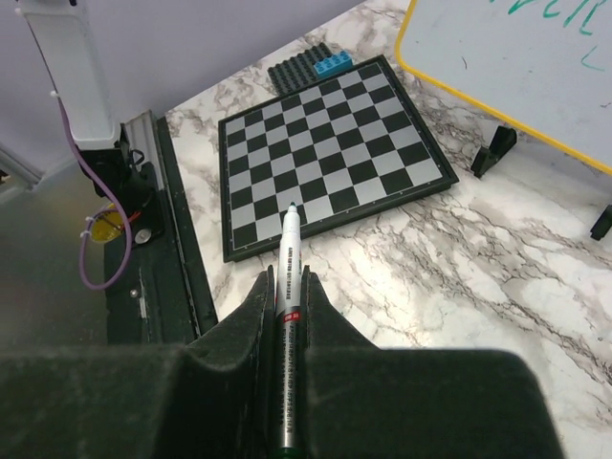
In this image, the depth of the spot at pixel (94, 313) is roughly 55.2 cm.
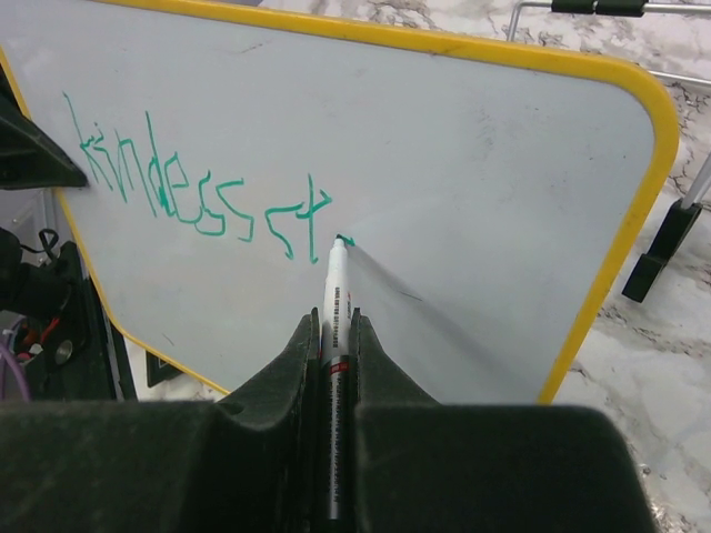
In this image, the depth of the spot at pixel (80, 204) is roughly 31.4 cm.
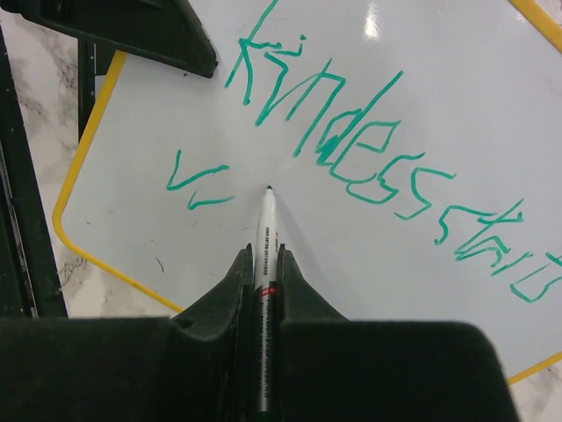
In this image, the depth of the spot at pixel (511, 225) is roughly 19.9 cm.
